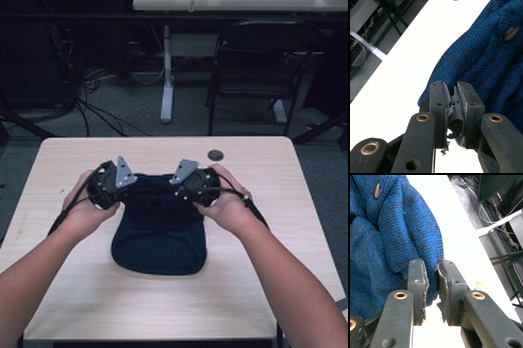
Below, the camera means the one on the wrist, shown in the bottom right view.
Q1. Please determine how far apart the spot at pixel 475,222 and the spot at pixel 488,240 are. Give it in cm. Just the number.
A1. 23.6

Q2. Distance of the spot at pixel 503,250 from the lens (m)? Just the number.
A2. 1.762

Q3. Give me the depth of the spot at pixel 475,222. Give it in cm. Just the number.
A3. 160.0

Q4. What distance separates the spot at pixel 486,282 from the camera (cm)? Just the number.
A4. 38.1

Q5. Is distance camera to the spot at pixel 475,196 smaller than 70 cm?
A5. no

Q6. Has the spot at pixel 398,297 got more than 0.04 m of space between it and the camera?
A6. yes

